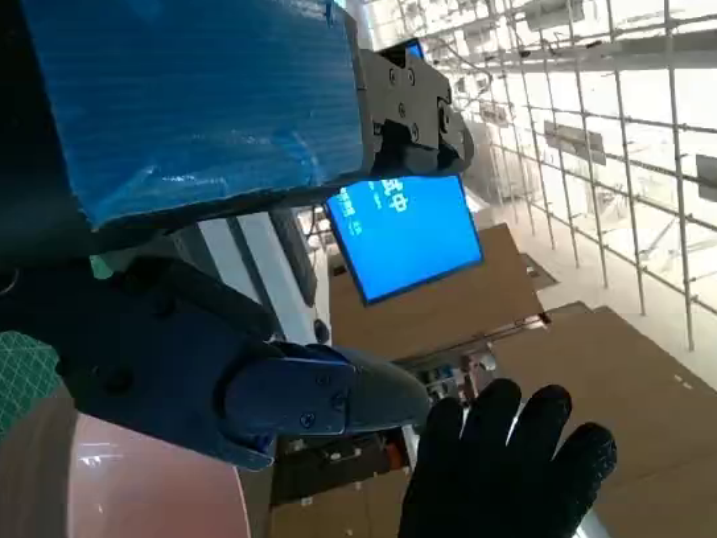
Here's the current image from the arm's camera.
- What's the range from the camera to the surface at x=341, y=229 in feet? Round it. Just the number.
= 4
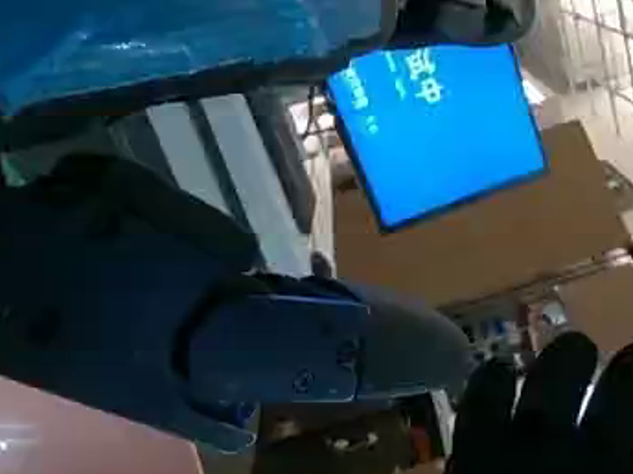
- What's the range from the camera to the surface at x=501, y=147 in feet? Round it. Just the number.
= 4
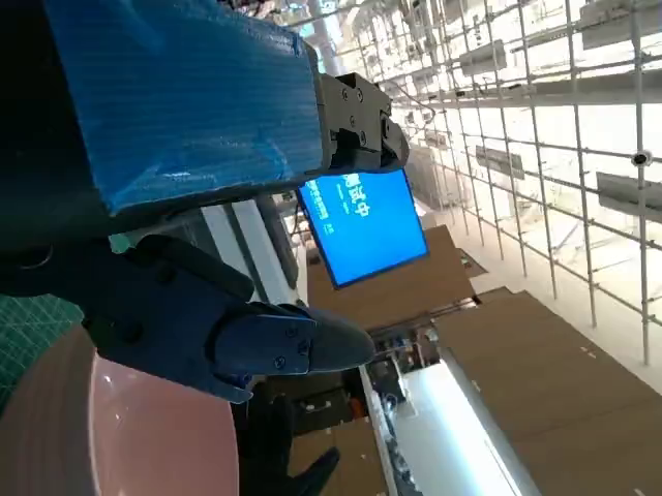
- What's the range from the camera to the surface at x=282, y=236 in feet? Round it. Just the number.
= 4
